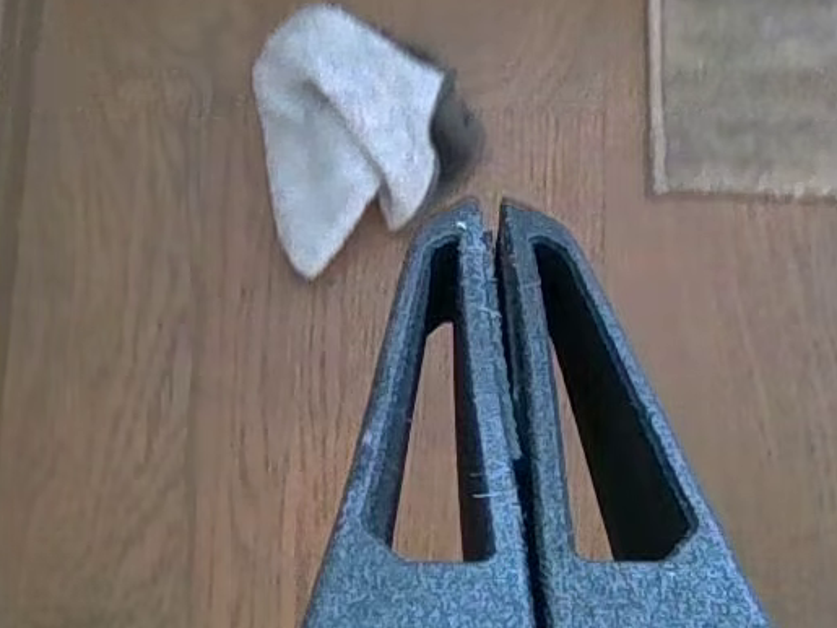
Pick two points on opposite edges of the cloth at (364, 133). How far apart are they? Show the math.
Real size ≈ 10.2 cm
Opposite edges: (265, 149), (430, 123)
Size in pixels = sqrt((430 - 265)^2 + (149 - 123)^2) = 167 px
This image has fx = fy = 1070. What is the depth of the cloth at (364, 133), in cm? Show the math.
Depth = focal length * real size / size in pixels = 1070 * 10.2 / 167 = 65.4 cm
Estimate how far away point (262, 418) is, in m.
0.65
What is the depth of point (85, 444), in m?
0.65
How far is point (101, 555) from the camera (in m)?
0.64
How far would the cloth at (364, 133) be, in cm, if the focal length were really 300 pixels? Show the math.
Depth = focal length * real size / size in pixels = 300 * 10.2 / 167 = 18.3 cm
